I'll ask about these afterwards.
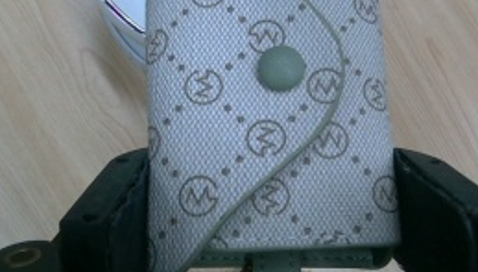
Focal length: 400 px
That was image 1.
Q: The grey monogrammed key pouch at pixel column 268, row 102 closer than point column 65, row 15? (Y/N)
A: Y.
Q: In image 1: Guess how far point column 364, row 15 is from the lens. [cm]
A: 9.0
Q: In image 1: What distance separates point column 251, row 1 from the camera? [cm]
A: 8.7
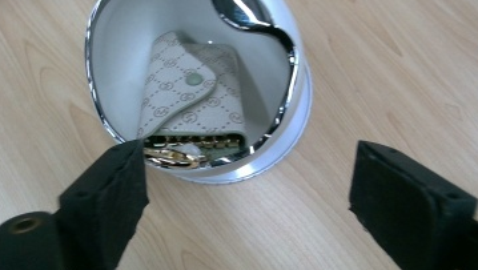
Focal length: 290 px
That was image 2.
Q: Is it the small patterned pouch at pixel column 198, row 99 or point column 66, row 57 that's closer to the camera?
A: small patterned pouch at pixel column 198, row 99
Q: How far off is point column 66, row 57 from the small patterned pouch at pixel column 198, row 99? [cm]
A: 15.7
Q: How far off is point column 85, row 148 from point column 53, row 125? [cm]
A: 3.4
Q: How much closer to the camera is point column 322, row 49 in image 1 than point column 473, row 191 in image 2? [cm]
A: 18.7
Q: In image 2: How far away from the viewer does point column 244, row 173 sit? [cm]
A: 23.3
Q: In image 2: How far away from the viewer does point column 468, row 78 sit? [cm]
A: 29.9
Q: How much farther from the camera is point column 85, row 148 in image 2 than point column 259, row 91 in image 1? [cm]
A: 15.0
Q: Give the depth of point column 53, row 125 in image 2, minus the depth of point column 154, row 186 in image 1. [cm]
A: 15.1
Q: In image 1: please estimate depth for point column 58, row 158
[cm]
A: 25.0
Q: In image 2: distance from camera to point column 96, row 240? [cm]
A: 6.3
